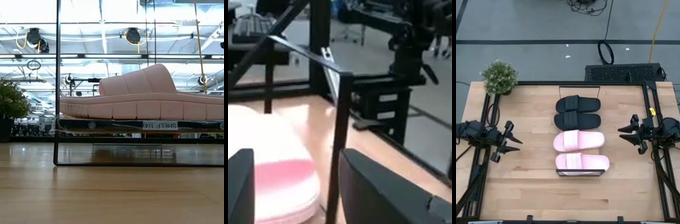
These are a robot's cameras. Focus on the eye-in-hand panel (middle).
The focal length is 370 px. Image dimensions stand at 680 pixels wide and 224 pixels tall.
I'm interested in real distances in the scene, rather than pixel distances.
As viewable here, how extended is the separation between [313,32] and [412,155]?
0.376 meters

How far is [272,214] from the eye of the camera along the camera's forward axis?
30.7 cm

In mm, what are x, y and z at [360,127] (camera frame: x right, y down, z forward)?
(32, 27, 654)

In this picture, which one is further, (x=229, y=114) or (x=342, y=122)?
(x=229, y=114)

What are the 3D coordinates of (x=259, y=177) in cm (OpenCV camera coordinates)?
(-7.2, 5.9, 32.2)

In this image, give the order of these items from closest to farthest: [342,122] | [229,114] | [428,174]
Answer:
[342,122] → [229,114] → [428,174]

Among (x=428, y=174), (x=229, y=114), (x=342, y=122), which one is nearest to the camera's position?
(x=342, y=122)

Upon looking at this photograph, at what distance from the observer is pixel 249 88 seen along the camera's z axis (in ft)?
2.693

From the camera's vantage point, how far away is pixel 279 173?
0.336 meters

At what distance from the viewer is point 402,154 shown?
576mm

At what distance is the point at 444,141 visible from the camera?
2597mm

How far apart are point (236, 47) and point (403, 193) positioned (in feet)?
3.203

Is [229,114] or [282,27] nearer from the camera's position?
[229,114]

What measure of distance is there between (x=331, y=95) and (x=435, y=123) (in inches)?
86.64

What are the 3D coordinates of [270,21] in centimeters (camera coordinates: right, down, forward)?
(-23.9, -31.5, 124.4)

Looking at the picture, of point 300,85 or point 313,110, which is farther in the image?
point 300,85

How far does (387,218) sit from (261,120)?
0.358 m

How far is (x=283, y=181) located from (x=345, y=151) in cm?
24.3

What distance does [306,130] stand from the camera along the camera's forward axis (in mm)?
643

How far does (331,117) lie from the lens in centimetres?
70.5

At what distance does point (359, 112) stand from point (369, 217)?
79.7 cm

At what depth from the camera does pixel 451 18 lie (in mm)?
770

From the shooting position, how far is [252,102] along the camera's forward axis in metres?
0.766
